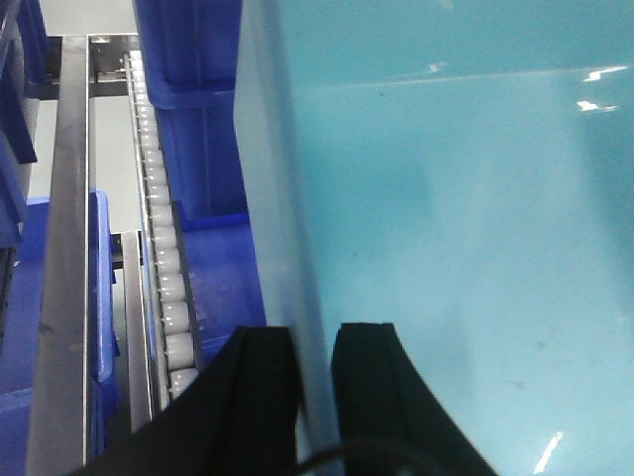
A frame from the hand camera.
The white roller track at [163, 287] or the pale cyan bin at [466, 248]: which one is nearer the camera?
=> Pretty sure it's the pale cyan bin.
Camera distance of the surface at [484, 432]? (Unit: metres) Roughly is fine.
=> Its depth is about 0.19 m.
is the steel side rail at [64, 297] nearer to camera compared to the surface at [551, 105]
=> no
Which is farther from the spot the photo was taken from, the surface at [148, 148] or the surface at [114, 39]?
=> It's the surface at [114, 39].
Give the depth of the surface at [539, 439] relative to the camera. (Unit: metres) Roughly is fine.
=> It's roughly 0.19 m from the lens.
